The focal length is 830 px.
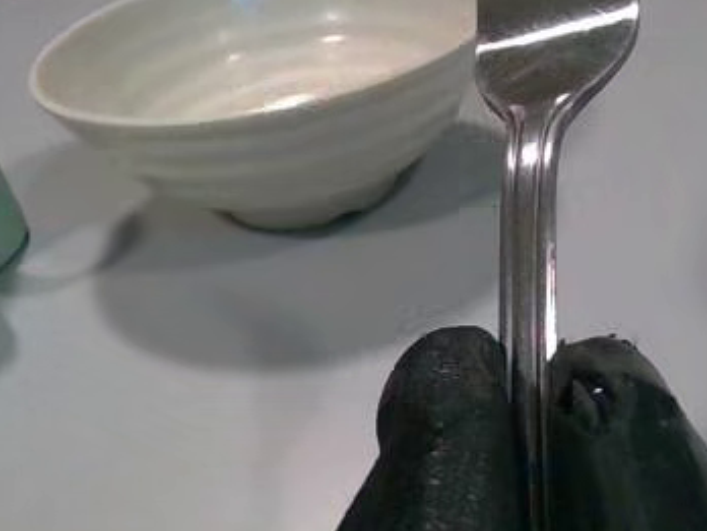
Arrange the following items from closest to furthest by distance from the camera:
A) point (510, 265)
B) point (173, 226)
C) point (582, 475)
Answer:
point (582, 475)
point (510, 265)
point (173, 226)

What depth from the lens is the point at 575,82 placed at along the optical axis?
117 mm

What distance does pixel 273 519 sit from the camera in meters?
0.197

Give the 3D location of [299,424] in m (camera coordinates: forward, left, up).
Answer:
(0.220, 0.014, -0.042)

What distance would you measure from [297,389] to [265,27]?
0.176 m

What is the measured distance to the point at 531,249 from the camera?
10.3 centimetres

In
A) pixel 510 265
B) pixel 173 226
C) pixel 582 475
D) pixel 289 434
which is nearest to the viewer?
pixel 582 475

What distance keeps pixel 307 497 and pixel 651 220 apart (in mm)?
141

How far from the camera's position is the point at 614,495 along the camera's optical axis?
2.50 inches

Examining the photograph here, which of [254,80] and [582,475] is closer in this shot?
[582,475]

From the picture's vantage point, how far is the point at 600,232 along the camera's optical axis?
0.854ft

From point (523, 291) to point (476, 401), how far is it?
0.024 meters

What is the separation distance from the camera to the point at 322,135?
0.764 ft

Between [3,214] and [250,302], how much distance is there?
0.344 ft

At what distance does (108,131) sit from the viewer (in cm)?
23.9

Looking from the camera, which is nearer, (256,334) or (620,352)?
(620,352)

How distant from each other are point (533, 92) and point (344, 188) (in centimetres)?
14.7

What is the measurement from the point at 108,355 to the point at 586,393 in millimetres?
208

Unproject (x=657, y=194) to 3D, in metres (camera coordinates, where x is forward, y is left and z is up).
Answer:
(0.271, -0.102, 0.024)

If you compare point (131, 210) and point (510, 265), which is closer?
point (510, 265)

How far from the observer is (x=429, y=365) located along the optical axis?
88 millimetres

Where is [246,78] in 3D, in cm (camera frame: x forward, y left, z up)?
(34.7, 4.2, 7.4)

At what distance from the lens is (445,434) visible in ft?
0.243
